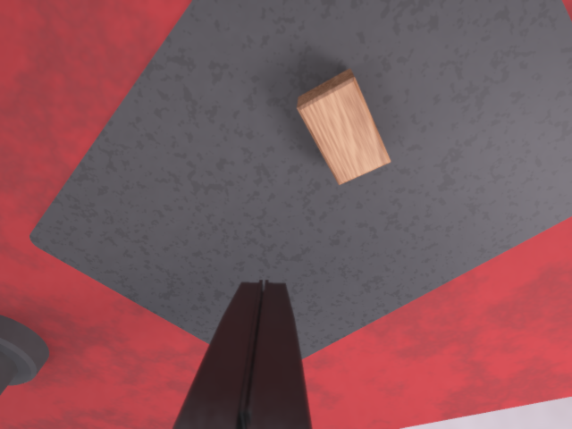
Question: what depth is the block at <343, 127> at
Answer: about 0.161 m

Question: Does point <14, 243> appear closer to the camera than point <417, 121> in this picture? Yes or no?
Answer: no

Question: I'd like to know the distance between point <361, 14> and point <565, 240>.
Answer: about 0.202 m

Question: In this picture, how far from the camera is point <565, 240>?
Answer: about 0.217 m

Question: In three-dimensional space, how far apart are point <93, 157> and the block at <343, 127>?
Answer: about 0.153 m

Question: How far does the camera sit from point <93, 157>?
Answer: about 0.207 m

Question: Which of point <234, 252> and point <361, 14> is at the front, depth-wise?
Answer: point <361, 14>

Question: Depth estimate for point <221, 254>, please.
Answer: about 0.244 m

